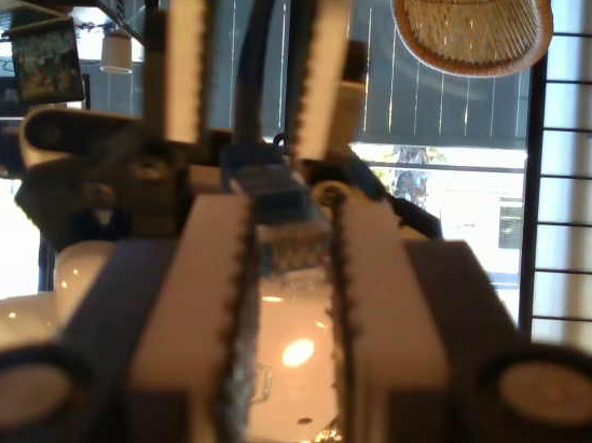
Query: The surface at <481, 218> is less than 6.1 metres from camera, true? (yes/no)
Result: yes
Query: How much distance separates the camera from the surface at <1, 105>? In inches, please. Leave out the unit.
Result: 72.9
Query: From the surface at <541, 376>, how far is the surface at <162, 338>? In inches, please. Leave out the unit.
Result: 1.7
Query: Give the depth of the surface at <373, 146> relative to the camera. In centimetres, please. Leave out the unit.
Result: 265.8
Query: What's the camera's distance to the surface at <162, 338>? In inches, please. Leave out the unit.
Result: 3.1
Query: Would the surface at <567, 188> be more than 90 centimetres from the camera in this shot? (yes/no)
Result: yes
